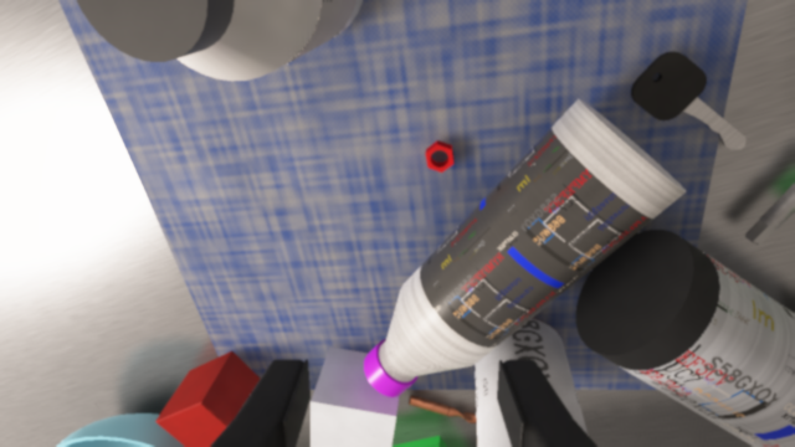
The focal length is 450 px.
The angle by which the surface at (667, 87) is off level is 0°.
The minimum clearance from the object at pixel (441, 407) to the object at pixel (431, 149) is 170 mm.
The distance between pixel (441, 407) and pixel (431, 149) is 188 mm.
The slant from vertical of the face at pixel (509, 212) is 35°.
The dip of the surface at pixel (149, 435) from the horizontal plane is 77°.
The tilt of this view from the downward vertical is 30°.
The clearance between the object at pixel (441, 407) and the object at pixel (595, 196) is 45 mm.
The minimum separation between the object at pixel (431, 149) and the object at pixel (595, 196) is 22 mm.
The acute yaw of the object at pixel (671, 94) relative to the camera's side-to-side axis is 33°.
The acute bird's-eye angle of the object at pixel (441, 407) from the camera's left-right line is 16°.
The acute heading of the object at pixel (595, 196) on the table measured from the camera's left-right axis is 55°.
